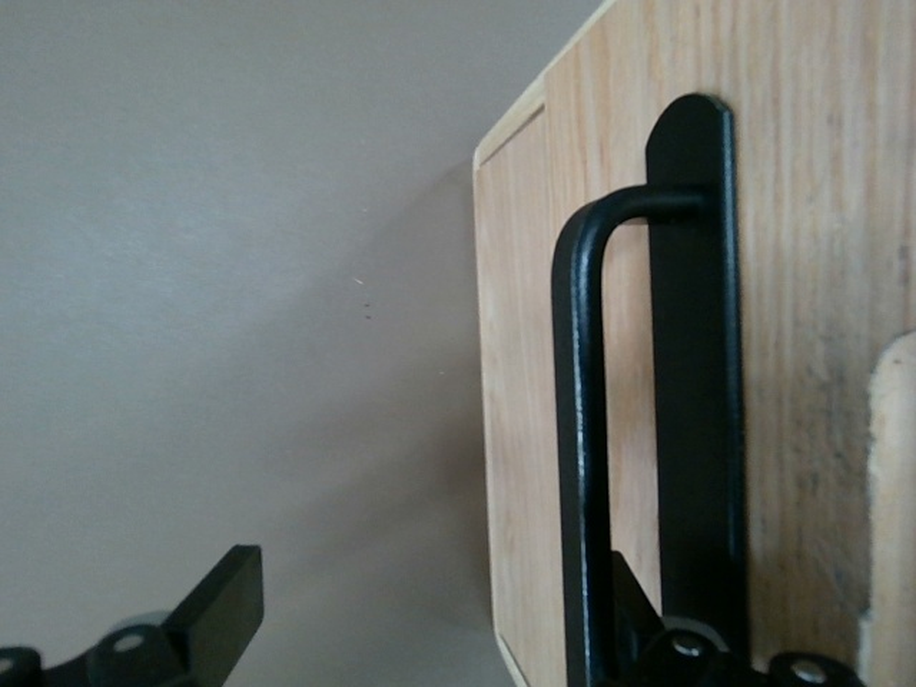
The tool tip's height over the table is 19.5cm.
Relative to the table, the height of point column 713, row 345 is 24.8cm.
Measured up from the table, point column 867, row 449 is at 28.0cm.
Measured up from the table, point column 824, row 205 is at 27.1cm.
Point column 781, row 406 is 26.3cm above the table.
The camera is 35.2cm above the table.
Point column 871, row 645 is 28.4cm above the table.
